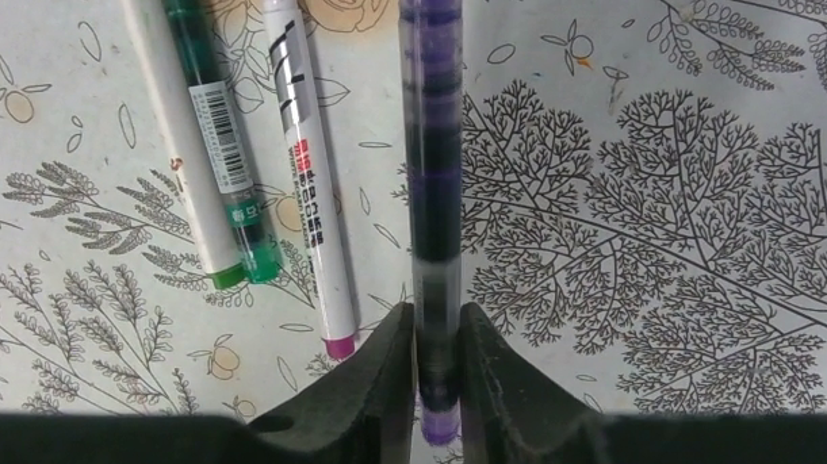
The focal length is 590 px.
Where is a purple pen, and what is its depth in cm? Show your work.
Position in the image: (431, 114)
Opposite edges: (408, 178), (460, 178)
Size in the image = 460 - 408 = 52 px
True size ~ 1.0 cm
Depth = focal length * true size / size in the image = 590 * 1.0 / 52 = 11.3 cm
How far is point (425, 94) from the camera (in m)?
0.106
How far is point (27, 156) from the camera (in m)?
0.180
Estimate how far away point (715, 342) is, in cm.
17.0
